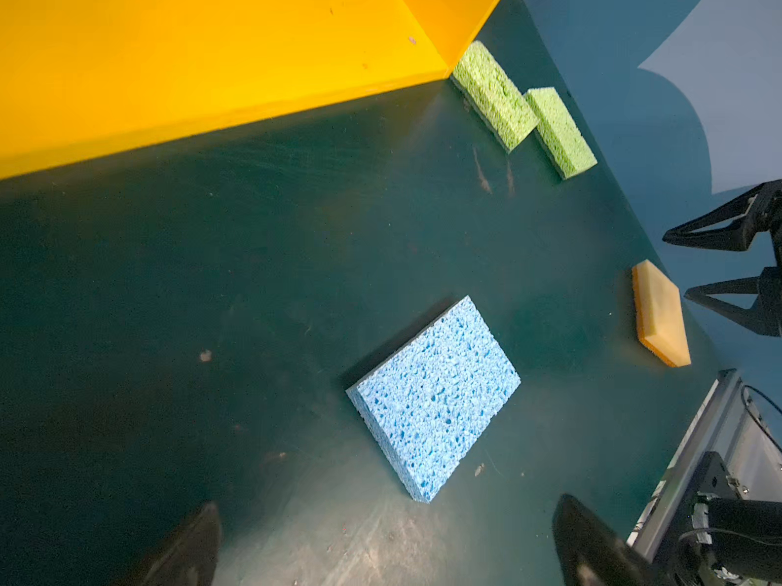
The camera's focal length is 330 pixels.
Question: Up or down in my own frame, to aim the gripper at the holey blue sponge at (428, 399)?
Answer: down

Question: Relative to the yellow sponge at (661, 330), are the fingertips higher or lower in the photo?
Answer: lower

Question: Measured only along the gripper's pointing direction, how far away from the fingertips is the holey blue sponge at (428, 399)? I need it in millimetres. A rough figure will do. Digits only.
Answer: 105

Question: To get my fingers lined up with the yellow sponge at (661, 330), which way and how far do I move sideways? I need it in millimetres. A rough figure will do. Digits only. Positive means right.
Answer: 329

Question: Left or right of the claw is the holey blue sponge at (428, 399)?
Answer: right

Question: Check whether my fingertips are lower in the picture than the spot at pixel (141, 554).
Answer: no

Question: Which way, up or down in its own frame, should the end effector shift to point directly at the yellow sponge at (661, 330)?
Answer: down

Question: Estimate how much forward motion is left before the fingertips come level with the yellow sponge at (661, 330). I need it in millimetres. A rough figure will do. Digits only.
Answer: 277

